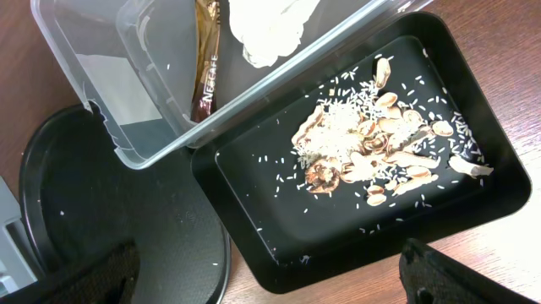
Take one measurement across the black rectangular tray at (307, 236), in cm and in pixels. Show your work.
Actual size ≈ 28.1 cm
Edges: (230, 233), (483, 96)
Apparent size = √((483 − 230)² + (233 − 96)²) = 288 px
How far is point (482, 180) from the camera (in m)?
0.258
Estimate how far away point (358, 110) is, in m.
0.278
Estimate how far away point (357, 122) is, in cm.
28.0
